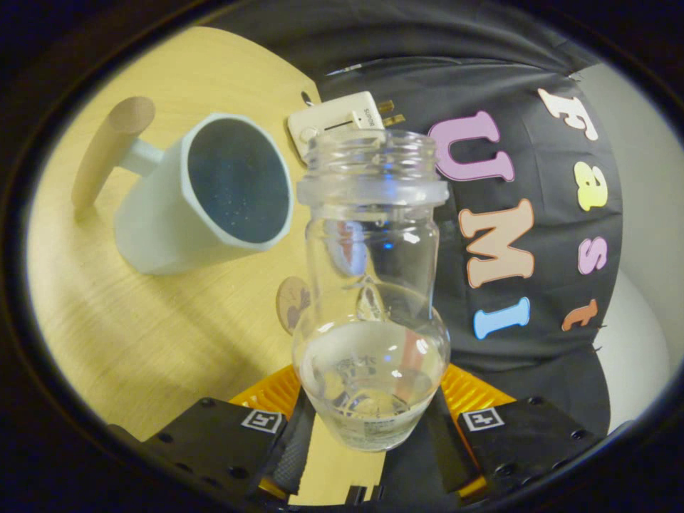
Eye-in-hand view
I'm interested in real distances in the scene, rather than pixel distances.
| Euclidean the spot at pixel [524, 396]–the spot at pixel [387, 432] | 1.227 m |
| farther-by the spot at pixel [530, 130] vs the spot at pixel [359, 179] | 0.501 m |
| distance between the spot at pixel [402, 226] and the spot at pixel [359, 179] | 0.020 m |
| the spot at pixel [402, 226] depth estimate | 0.065 m |
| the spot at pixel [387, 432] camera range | 0.078 m |
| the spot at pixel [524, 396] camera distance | 0.655 m |
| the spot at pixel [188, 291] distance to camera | 0.156 m |
